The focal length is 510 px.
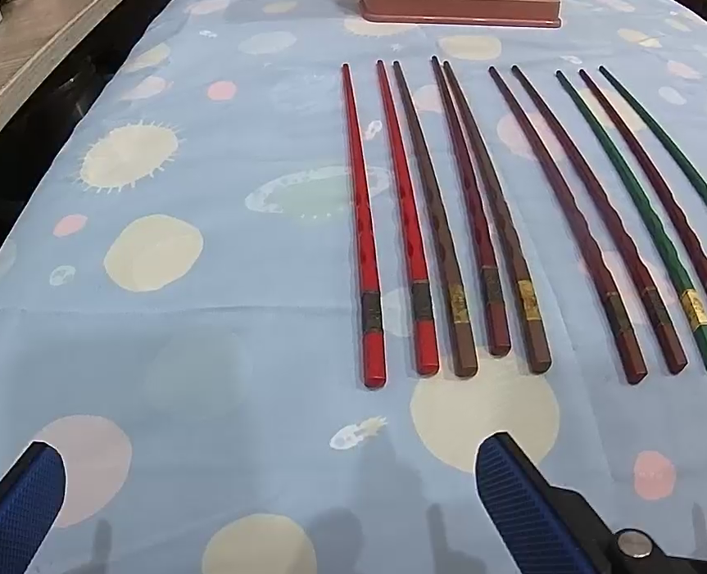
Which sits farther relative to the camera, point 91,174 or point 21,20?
point 21,20

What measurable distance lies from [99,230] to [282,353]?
12.4cm

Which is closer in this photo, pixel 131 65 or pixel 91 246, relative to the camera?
pixel 91 246

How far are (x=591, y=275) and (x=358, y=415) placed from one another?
12.3cm

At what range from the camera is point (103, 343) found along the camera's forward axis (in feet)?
0.621

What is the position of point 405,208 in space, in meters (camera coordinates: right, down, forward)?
(0.025, -0.037, 0.234)

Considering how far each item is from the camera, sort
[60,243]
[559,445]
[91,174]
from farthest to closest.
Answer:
[91,174] > [60,243] > [559,445]

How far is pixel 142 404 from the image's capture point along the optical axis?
0.172 m

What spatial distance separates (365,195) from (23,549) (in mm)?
205

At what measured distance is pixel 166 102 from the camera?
31.0 centimetres

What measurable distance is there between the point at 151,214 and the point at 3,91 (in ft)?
0.397

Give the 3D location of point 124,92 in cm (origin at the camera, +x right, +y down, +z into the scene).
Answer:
(-16.4, -14.7, 32.5)

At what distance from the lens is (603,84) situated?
1.059ft

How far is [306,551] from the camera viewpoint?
0.461ft

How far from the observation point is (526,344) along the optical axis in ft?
0.620

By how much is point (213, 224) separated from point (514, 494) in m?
0.184

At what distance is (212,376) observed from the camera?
0.181 m

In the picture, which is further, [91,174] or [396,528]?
[91,174]

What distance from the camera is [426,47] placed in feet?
1.144

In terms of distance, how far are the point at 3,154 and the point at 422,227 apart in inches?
21.86

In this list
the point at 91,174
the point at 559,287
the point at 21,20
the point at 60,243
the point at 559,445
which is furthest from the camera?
the point at 21,20

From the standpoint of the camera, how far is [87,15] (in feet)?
0.983

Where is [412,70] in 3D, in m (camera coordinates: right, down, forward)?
(0.045, -0.148, 0.325)
